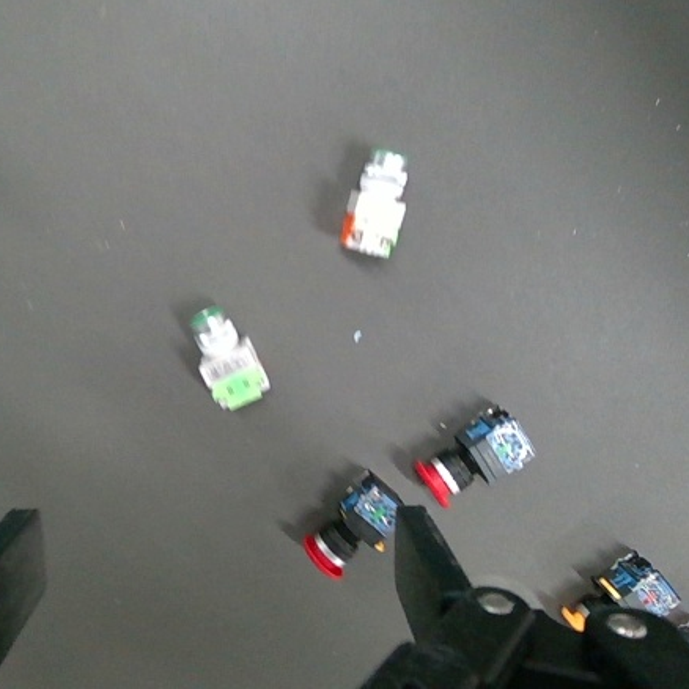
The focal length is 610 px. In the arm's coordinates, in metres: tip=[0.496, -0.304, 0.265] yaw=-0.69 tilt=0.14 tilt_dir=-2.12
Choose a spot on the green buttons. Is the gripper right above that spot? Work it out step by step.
Green buttons: at (227, 361)
Spot straight below the gripper: (237, 328)
Offset right in the picture ≈ -0.008 m
Offset up in the picture ≈ -0.019 m
Picture right, in the arm's axes = (cos(yaw), sin(yaw)) = (cos(-0.69), sin(-0.69)) = (0.771, -0.637)
Picture up, in the arm's axes = (-sin(yaw), cos(yaw)) = (0.637, 0.771)
Move = offset right · picture right + offset up · picture up = -0.008 · (0.771, -0.637) + (-0.019) · (0.637, 0.771) = (-0.018, -0.010) m
Goal = tip + move = (0.496, -0.304) + (-0.018, -0.010) = (0.478, -0.314) m
Length of the move = √((-0.018)² + (-0.010)²) = 0.021 m
Lined up (within 0.02 m)? 0.021 ≥ 0.02, so no
